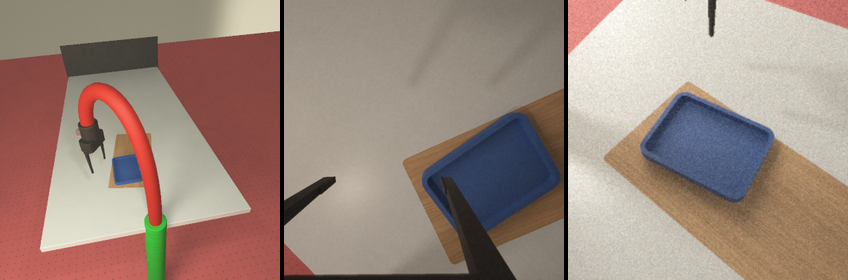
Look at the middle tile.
(1) How far does the tray at x=496, y=171 lie from the point of view of this shot in cm?
Solution: 29.9 cm.
(2) Please report the distance between the lens and the spot at x=412, y=48. (in cm)
Solution: 26.4 cm.
(3) Please report the distance between the lens and the spot at x=381, y=89. (in cm)
Solution: 27.2 cm.
(4) Need depth of the spot at x=324, y=105 from the camera. (in cm)
Solution: 27.2 cm.
